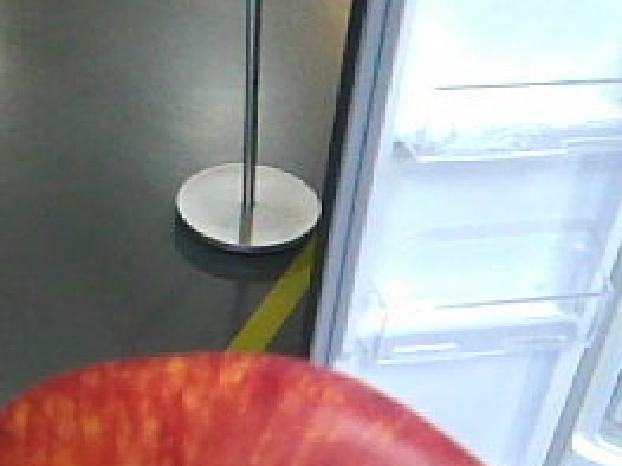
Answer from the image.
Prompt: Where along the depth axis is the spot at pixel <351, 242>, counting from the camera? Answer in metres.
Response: 1.255

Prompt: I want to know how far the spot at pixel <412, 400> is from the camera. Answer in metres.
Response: 1.463

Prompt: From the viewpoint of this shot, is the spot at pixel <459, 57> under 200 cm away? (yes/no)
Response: Yes

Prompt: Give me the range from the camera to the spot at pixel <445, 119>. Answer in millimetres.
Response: 1161

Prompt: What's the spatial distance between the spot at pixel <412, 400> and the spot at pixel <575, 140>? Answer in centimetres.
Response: 42.0

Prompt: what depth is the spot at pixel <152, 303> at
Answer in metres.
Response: 1.978

